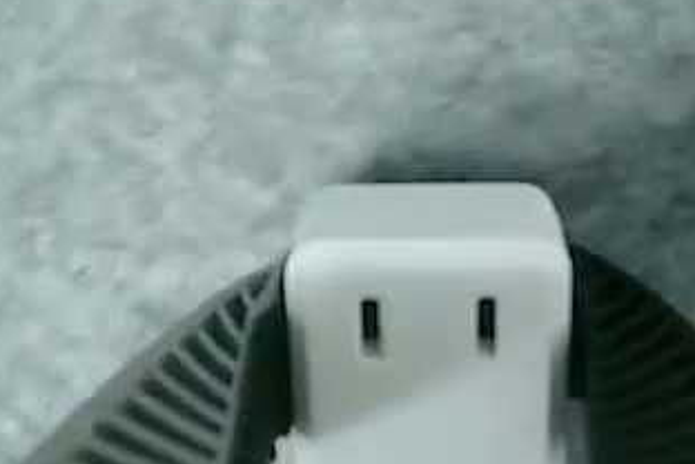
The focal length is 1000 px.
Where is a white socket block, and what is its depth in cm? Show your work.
Location: (424, 358)
Endpoints: (292, 414), (560, 414)
Size in the image = 560 - 292 = 268 px
Actual size ≈ 2.9 cm
Depth = focal length · actual size / size in the image = 1000 · 2.9 / 268 = 10.8 cm
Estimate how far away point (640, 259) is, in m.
0.126
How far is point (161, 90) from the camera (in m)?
0.127
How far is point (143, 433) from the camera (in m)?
0.091
